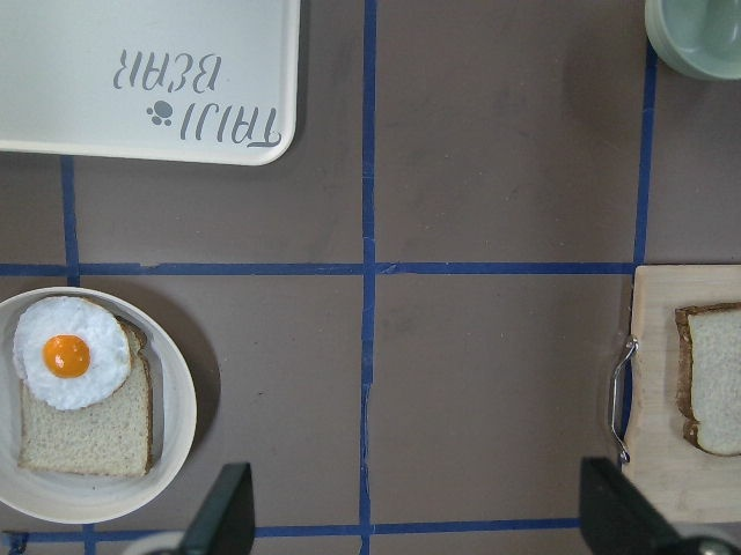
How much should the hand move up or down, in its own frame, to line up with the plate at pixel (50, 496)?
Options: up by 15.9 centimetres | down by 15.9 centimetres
down by 15.9 centimetres
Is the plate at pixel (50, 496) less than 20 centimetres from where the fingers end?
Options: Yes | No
No
